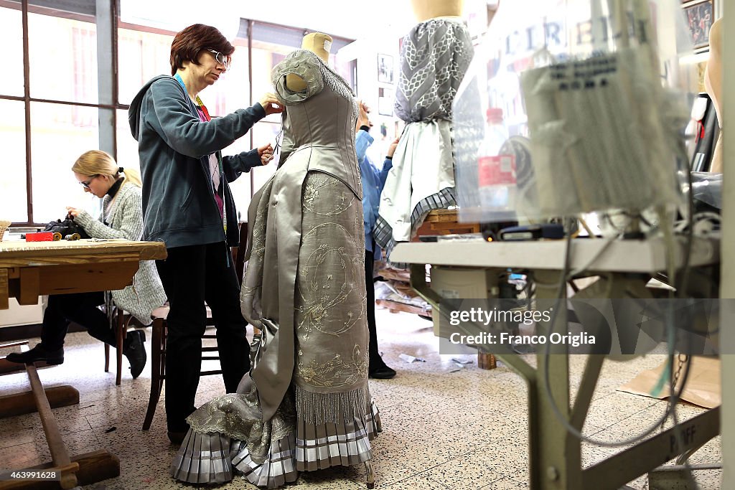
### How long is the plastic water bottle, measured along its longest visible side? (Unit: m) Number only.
0.23

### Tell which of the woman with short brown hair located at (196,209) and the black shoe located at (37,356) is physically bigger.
woman with short brown hair

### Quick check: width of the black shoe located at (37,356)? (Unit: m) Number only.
0.08

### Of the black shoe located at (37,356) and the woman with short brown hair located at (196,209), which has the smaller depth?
woman with short brown hair

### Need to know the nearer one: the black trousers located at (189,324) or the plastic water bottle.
plastic water bottle

